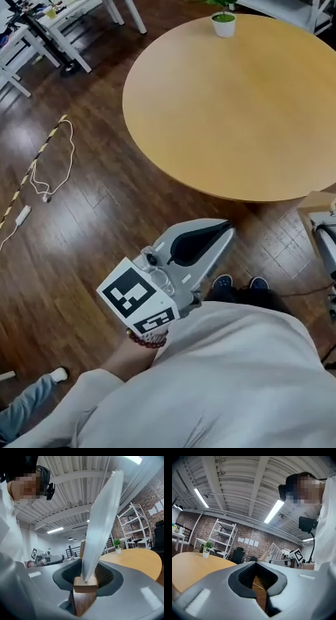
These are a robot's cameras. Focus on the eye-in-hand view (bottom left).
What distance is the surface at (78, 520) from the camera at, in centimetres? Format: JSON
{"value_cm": 367}

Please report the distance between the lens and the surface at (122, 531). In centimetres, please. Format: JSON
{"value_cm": 230}

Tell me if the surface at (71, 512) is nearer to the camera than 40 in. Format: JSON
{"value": false}

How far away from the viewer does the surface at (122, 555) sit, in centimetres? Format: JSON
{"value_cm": 60}

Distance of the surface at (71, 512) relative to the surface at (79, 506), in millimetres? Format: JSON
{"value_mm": 508}

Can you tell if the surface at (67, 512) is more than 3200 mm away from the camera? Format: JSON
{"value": false}

